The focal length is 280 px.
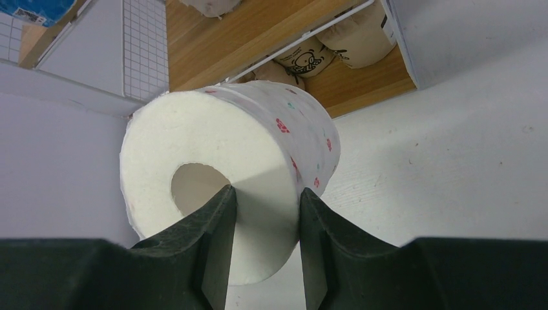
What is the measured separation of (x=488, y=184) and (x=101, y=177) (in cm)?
94.4

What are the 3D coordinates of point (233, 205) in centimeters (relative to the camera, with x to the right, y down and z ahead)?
(-1.7, 2.3, 12.7)

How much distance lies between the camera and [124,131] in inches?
37.54

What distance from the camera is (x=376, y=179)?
465 mm

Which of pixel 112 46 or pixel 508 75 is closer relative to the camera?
pixel 508 75

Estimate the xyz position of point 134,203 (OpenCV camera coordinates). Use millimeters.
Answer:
(-82, 29, 166)

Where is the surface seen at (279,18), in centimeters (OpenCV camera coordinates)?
(0.8, -14.6, 29.9)

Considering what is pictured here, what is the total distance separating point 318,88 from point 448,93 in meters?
0.214

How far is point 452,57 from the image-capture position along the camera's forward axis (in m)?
0.419

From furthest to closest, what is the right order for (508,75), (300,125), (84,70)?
1. (84,70)
2. (508,75)
3. (300,125)

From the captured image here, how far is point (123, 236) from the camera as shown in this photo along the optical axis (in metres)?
0.849

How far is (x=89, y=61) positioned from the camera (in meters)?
0.663

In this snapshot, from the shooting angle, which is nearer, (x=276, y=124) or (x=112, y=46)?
(x=276, y=124)

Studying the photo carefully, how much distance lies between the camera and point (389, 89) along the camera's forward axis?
1.499 feet

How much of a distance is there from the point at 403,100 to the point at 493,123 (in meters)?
0.124

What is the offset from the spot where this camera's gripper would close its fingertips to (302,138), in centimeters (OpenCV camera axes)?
(2.1, -2.7, 1.1)

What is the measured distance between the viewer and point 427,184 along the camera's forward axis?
0.420 metres

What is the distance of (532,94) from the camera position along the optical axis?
1.189 ft

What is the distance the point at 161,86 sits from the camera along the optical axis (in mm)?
820

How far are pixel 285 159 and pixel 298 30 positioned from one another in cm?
20.5

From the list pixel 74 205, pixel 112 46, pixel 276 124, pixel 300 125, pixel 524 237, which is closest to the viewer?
pixel 276 124

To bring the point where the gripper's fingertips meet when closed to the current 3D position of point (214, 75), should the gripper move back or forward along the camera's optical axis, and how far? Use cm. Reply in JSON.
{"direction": "forward", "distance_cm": 20.0}

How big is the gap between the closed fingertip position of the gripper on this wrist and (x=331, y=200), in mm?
377

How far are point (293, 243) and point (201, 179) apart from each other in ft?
0.209

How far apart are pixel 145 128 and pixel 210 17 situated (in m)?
0.274

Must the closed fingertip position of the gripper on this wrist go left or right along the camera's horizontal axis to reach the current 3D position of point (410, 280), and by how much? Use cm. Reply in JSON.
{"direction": "right", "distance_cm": 2.1}

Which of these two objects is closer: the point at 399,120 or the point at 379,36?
the point at 379,36
